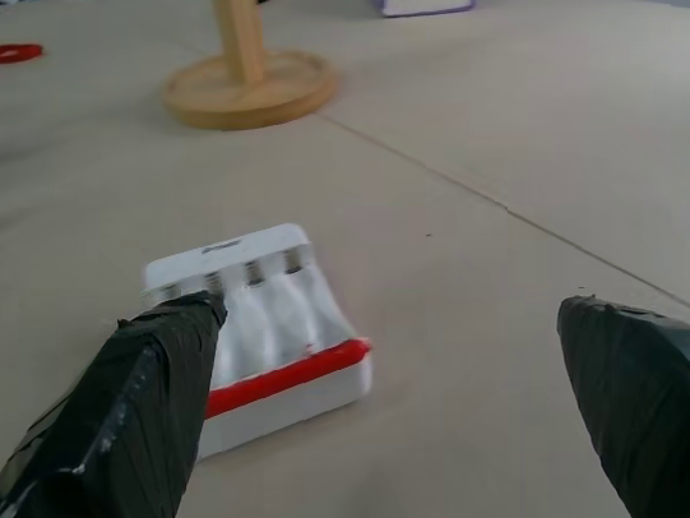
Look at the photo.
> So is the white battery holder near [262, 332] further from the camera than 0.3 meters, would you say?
no
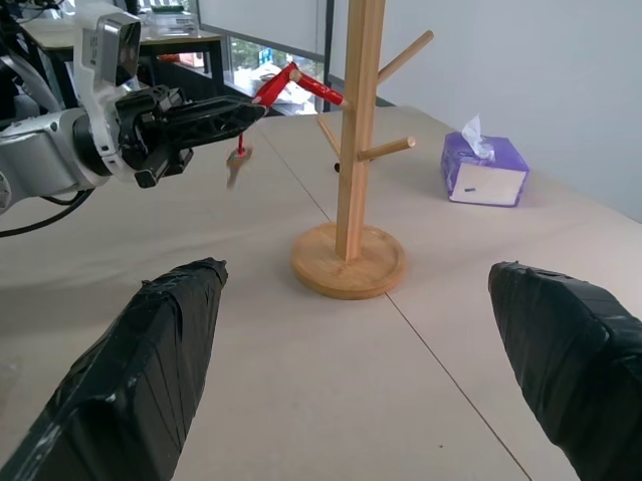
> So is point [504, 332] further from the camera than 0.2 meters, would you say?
no
